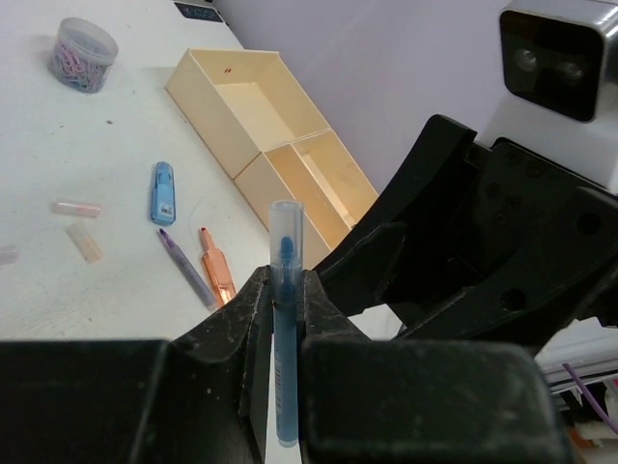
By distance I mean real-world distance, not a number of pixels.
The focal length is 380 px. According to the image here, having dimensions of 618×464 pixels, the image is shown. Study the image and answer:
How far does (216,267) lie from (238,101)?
1.090 feet

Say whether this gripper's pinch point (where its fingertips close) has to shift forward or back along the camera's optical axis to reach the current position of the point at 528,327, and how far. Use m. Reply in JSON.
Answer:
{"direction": "back", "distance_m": 0.022}

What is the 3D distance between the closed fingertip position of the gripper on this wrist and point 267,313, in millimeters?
30

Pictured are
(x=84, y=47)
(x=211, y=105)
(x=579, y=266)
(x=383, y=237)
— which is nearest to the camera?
(x=579, y=266)

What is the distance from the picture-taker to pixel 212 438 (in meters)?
0.060

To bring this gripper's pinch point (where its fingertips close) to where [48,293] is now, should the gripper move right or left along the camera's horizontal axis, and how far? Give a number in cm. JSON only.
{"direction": "left", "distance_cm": 20.8}

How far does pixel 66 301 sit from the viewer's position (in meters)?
0.324

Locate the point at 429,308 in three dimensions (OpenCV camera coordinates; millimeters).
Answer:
(62, 36, 185)

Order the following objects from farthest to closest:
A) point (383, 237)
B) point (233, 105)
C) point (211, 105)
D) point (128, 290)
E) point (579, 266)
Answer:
point (233, 105) > point (211, 105) > point (128, 290) > point (383, 237) > point (579, 266)

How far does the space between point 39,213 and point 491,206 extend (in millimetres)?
368

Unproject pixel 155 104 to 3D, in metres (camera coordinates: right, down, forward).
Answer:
(-0.197, -0.176, 0.509)

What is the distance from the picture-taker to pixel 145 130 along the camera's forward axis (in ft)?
1.559

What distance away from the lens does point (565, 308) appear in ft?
0.409

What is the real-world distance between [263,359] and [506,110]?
0.142m

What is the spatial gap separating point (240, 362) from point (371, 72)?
737mm

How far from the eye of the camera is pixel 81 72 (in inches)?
16.45

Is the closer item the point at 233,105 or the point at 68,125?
the point at 68,125

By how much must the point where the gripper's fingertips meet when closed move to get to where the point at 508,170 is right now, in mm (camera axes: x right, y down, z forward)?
(89, -43, 2)

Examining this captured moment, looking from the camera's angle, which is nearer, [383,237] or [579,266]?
[579,266]

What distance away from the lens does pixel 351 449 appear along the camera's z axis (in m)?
0.031

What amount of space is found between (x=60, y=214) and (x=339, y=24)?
0.595 metres

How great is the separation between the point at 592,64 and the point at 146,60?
0.557m

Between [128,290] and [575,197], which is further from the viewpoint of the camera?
[128,290]

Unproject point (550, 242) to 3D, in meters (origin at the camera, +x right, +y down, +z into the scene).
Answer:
(0.082, 0.002, 0.124)

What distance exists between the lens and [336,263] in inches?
6.38

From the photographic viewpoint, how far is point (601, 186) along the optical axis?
13.2 cm

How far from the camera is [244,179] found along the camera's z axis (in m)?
0.526
